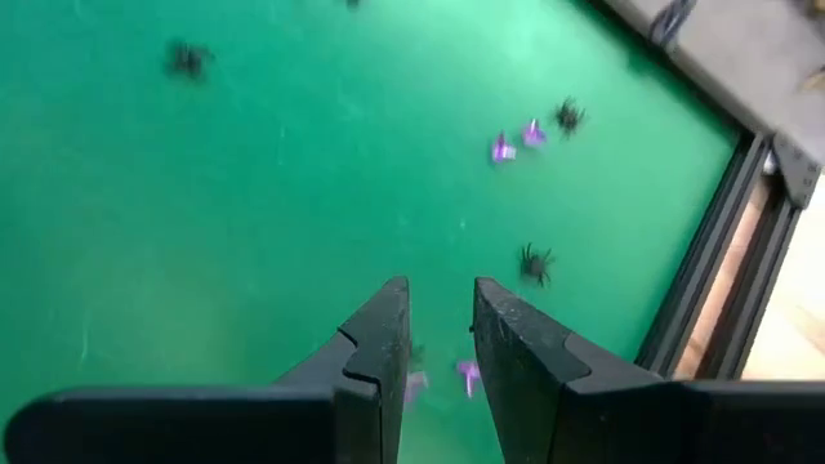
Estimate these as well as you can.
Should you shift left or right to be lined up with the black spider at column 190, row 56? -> left
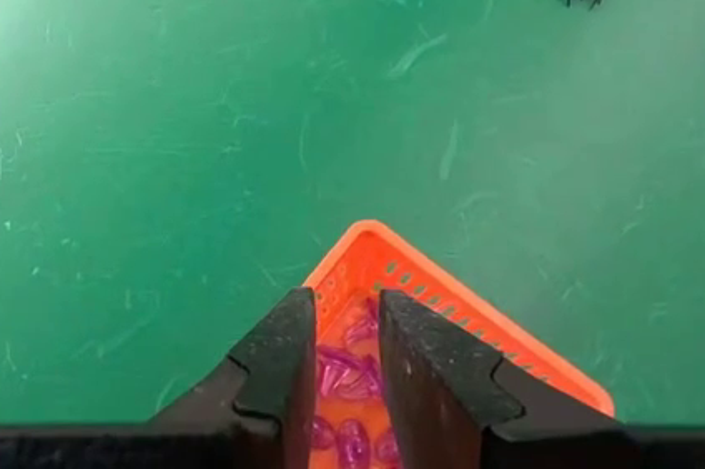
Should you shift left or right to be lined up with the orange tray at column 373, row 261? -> right
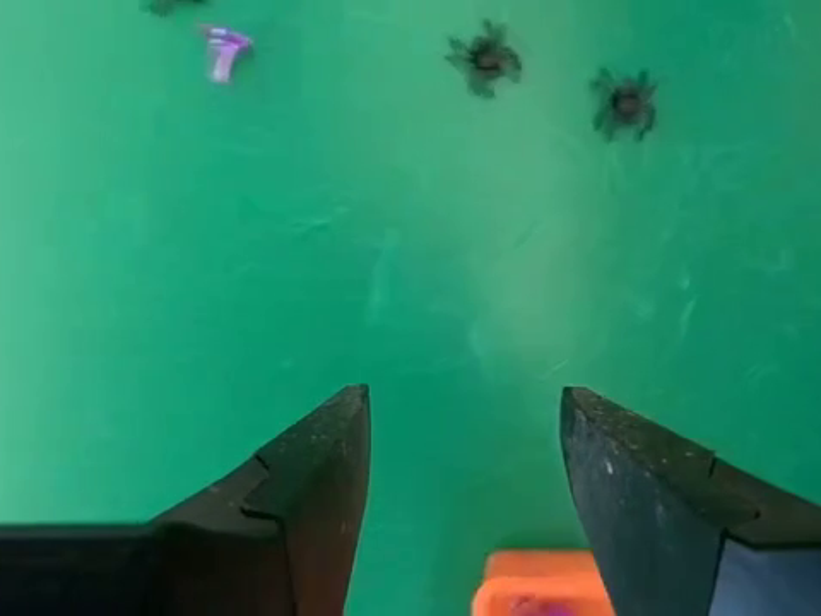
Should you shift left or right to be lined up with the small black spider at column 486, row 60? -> right
